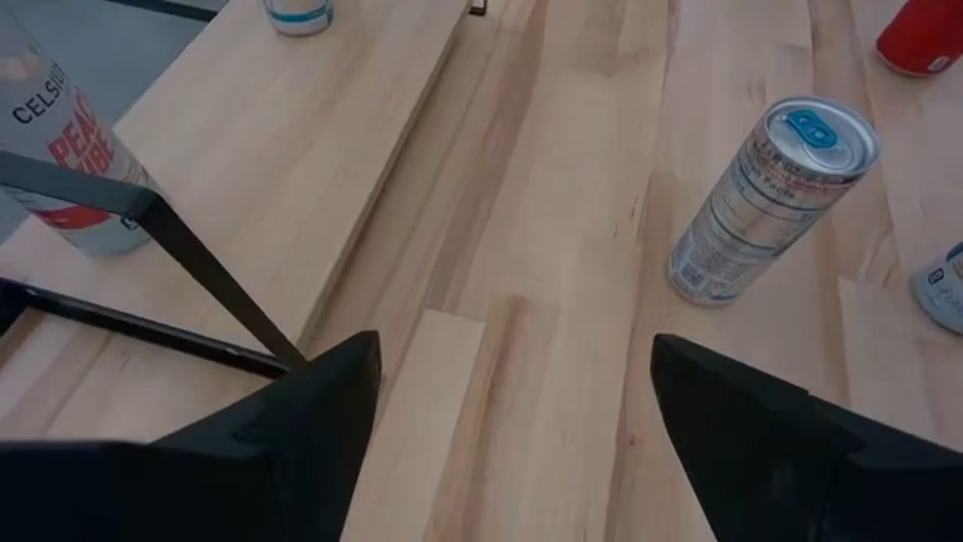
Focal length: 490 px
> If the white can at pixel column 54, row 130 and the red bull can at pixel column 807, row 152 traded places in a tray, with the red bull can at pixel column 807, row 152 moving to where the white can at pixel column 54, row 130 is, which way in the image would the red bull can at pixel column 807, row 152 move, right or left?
left
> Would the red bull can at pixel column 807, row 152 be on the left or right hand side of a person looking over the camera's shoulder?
right
